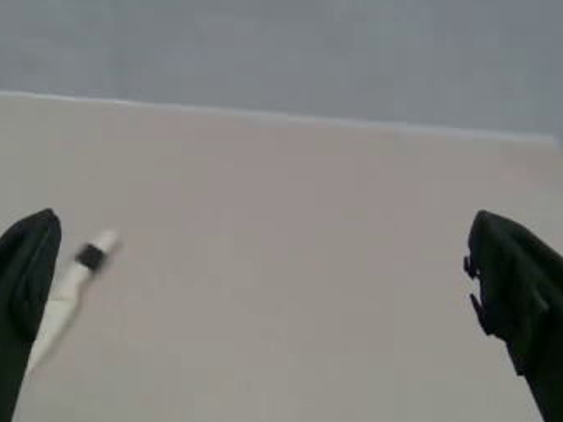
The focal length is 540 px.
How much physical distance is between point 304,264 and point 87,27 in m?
0.43

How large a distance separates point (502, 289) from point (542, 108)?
69.1cm

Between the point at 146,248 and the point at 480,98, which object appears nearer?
the point at 146,248

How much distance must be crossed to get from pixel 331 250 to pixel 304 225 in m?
0.04

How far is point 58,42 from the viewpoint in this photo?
0.69 m

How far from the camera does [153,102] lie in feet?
2.42

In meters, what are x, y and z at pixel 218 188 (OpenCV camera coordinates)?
(-0.069, -0.023, 0.577)

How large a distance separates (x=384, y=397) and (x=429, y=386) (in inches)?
1.43

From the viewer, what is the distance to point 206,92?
2.382 ft

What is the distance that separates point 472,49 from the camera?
67.6 cm

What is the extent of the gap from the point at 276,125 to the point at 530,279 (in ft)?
2.06

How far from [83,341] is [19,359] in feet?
1.04

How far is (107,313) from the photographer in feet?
1.35

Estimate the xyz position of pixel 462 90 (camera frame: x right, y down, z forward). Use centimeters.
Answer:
(22.4, -15.0, 71.2)

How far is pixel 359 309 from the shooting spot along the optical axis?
448mm

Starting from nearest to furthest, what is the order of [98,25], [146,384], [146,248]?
[146,384]
[146,248]
[98,25]

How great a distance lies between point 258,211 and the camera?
0.55m

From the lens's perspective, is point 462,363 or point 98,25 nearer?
point 462,363

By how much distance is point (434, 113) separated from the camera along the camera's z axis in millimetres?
736

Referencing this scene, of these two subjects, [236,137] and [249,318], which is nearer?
[249,318]

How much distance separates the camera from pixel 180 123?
2.280ft

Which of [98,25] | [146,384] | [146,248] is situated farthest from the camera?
[98,25]

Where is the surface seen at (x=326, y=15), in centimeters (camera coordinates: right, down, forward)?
(5.0, -22.8, 65.4)
